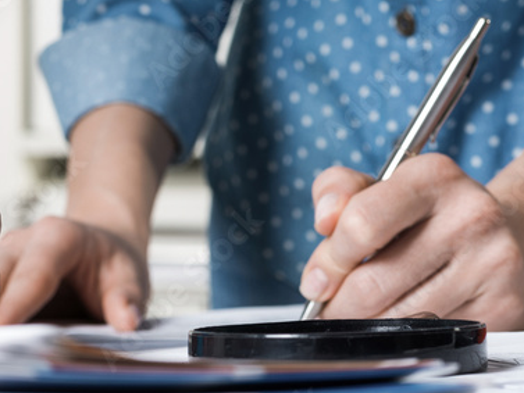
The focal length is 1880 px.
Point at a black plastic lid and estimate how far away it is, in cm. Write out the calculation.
Position in the image: (346, 340)
Edge pixels: (188, 340), (485, 340)
Apparent size = 485 - 188 = 297 px
Actual size: about 10.7 cm
Depth = focal length * actual size / apparent size = 1880 * 10.7 / 297 = 67.7 cm
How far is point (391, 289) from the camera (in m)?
0.869
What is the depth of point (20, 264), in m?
0.950
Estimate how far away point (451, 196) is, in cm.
88.1
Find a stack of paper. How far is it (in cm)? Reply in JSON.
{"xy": [114, 388], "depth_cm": 54.4}
